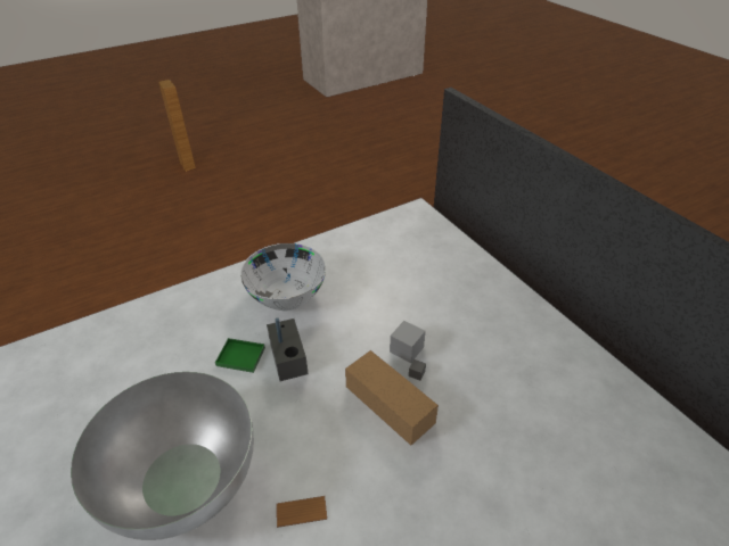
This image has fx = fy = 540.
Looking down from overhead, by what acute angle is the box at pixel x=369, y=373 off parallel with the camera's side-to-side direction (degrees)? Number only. 47
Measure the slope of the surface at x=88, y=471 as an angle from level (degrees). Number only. 72
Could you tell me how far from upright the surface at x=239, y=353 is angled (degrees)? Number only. 90
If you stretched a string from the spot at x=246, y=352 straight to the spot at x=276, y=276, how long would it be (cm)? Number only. 20
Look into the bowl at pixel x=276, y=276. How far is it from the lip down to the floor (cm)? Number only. 7
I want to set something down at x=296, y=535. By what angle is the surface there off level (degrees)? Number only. 0
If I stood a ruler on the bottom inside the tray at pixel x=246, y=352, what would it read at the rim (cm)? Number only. 1
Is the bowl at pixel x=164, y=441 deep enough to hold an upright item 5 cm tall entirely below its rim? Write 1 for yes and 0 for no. 1
